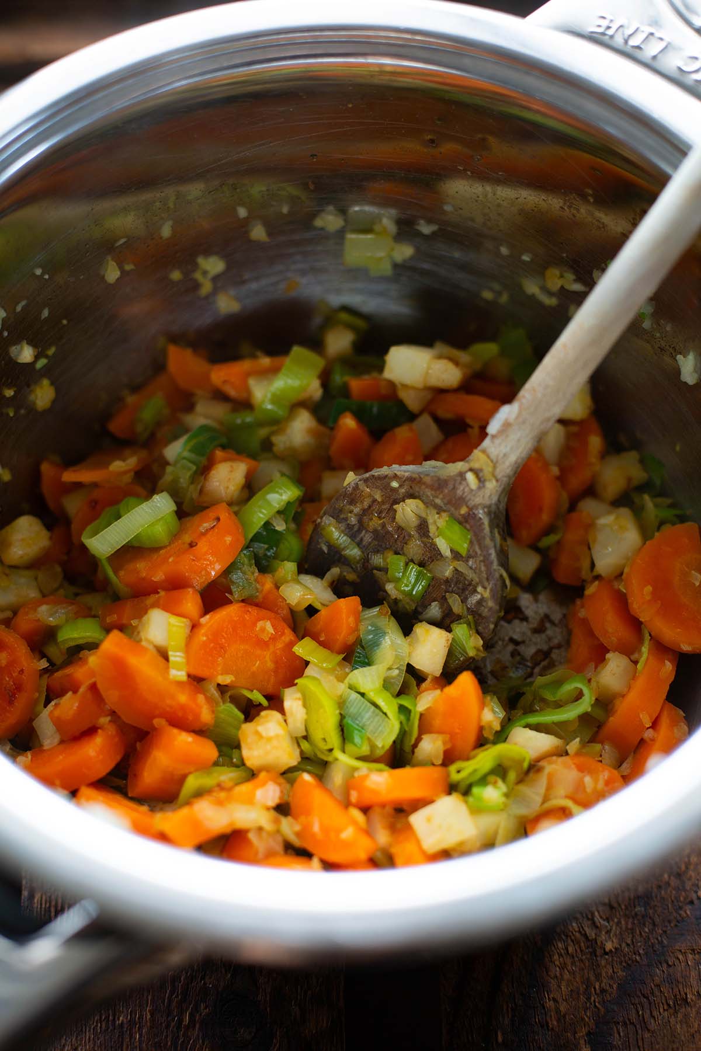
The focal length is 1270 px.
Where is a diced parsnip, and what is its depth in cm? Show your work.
Location: (614, 541)
Opposite edges: (602, 576), (627, 508)
Size in pixels = √((627 - 602)² + (576 - 508)²) = 72 px
Real size ≈ 1.9 cm
Distance from the camera = focal length · real size / size in pixels = 1270 · 1.9 / 72 = 33.5 cm
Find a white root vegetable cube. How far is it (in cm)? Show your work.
Location: (444, 825)
Opposite edges: (409, 817), (477, 832)
Size in pixels = √((477 - 409)² + (832 - 817)²) = 70 px
Real size ≈ 1.5 cm
Distance from the camera = focal length · real size / size in pixels = 1270 · 1.5 / 70 = 27.2 cm
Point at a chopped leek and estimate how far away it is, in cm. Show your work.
Location: (289, 385)
Opposite edges: (261, 423), (312, 353)
Size in pixels = √((312 - 261)² + (423 - 353)²) = 87 px
Real size ≈ 2.5 cm
Distance from the camera = focal length · real size / size in pixels = 1270 · 2.5 / 87 = 36.5 cm
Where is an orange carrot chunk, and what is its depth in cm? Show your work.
Location: (183, 554)
Opposite edges: (121, 583), (240, 529)
Size in pixels = √((240 - 121)² + (583 - 529)²) = 131 px
Real size ≈ 3.3 cm
Distance from the camera = focal length · real size / size in pixels = 1270 · 3.3 / 131 = 32.0 cm
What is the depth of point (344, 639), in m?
0.317
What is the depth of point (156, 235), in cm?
33.0
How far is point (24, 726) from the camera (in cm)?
31.0
